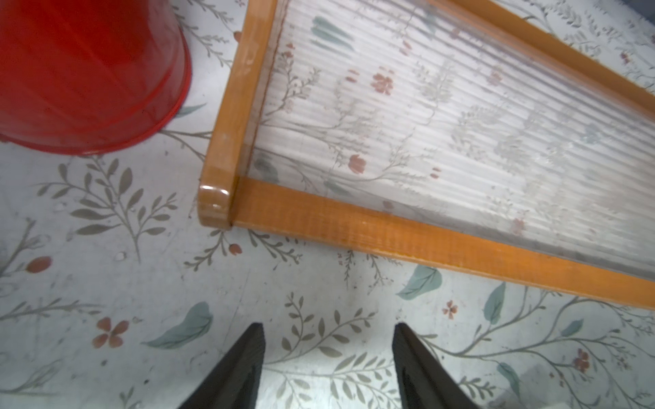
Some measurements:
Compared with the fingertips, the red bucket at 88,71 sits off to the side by 0.08 meters left.
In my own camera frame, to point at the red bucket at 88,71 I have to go up.
